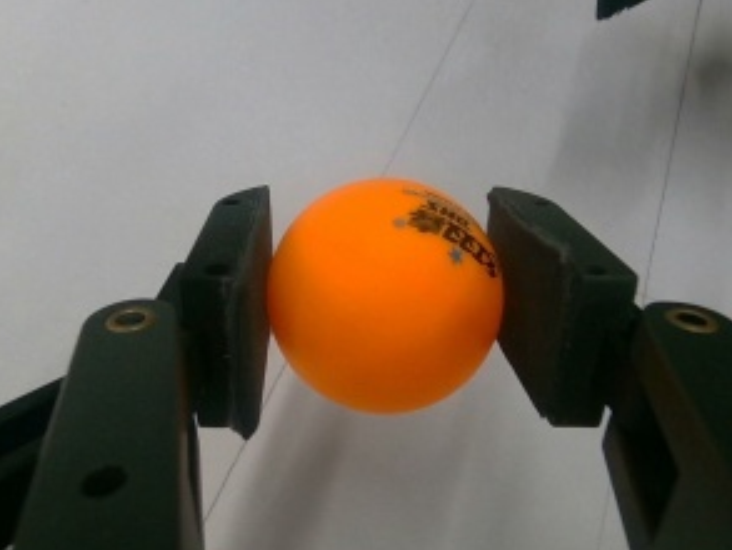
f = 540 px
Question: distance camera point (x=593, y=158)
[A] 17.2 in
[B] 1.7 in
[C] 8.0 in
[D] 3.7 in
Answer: C

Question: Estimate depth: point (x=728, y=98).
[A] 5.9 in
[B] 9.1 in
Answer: B

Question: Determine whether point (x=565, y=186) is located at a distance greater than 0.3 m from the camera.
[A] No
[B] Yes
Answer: A

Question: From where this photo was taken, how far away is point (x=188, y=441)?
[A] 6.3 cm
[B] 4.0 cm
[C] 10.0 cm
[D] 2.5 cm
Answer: A

